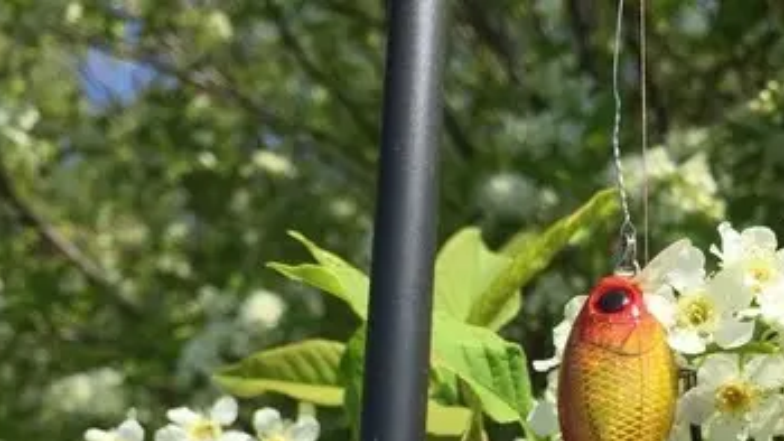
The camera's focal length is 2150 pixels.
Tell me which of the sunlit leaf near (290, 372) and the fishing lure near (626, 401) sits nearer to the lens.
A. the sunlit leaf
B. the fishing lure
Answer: B.
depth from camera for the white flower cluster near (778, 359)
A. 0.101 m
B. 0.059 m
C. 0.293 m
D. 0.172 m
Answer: C.
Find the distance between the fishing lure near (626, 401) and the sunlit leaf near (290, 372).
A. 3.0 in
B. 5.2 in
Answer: B.
